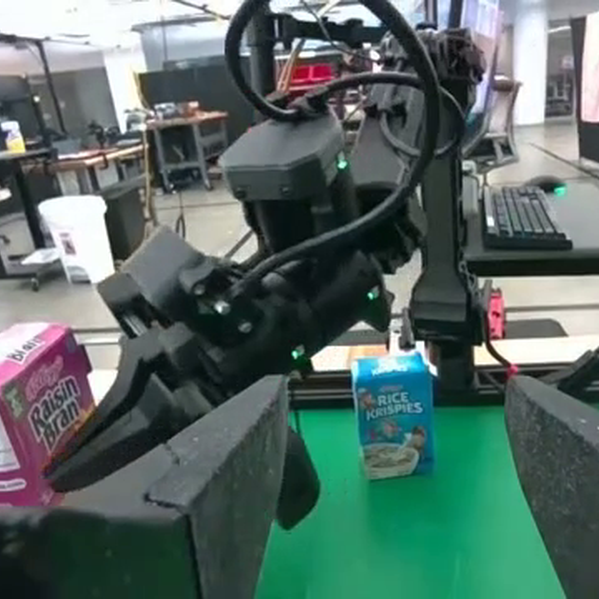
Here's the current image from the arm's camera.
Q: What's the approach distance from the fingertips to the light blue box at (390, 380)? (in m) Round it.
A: Approximately 0.36 m
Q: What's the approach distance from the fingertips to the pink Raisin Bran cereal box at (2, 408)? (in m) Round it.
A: Approximately 0.12 m
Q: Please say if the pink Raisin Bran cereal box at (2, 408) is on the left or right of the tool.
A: Left
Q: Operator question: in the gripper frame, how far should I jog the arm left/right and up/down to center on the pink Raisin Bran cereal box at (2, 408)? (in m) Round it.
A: Left: 0.17 m, then down: 0.07 m
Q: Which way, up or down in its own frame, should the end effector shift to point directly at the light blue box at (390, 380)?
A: Down
